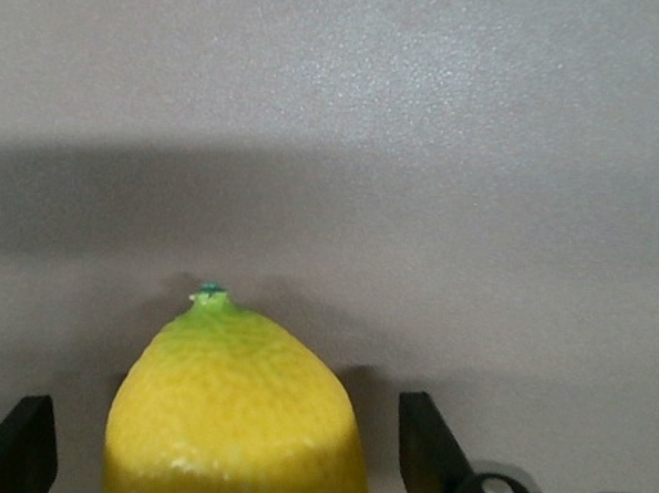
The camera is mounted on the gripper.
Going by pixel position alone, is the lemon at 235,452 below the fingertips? Yes.
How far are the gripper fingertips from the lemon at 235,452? The gap is 5cm.
